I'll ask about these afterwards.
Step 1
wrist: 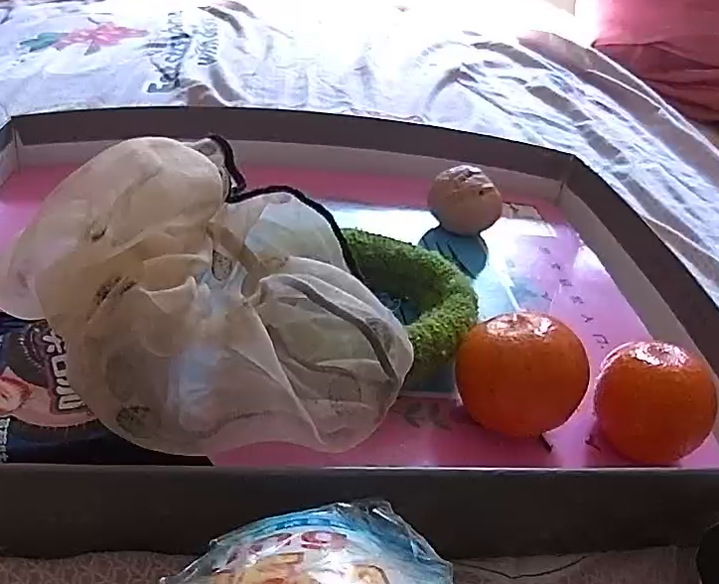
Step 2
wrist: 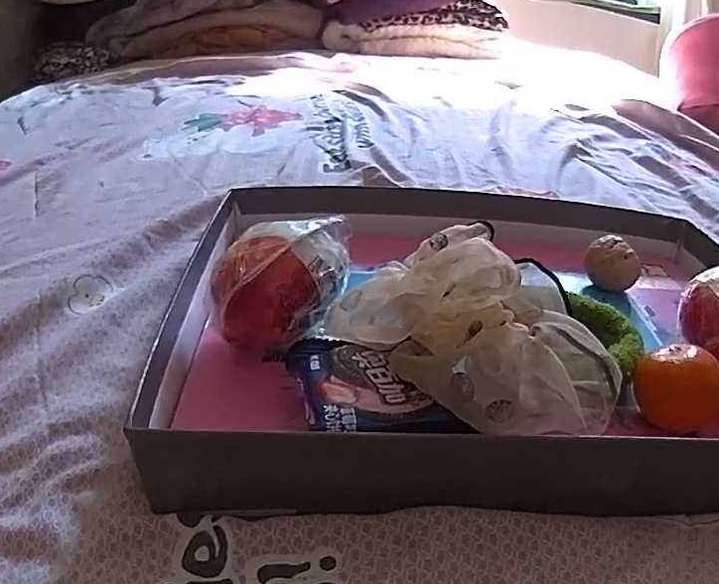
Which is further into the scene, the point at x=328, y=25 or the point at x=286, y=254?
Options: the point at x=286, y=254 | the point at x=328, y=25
the point at x=328, y=25
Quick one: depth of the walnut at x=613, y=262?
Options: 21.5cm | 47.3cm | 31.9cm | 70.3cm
31.9cm
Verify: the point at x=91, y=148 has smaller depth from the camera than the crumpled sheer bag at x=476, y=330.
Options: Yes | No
No
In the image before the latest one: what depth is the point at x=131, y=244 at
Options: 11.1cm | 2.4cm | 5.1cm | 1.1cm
11.1cm
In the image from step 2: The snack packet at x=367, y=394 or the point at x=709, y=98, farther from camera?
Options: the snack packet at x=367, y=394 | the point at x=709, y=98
the point at x=709, y=98
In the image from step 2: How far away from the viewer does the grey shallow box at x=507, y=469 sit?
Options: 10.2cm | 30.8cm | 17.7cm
17.7cm
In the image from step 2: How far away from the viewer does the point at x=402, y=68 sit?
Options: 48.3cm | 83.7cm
83.7cm
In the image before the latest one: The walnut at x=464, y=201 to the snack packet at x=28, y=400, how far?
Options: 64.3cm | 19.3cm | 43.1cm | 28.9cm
19.3cm
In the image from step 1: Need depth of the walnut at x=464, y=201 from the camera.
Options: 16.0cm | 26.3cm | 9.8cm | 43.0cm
26.3cm
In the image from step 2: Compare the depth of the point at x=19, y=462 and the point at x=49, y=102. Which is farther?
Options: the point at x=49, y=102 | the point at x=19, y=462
the point at x=49, y=102
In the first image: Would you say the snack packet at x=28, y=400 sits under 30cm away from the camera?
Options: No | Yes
Yes
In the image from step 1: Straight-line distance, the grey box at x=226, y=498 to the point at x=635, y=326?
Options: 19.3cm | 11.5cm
19.3cm
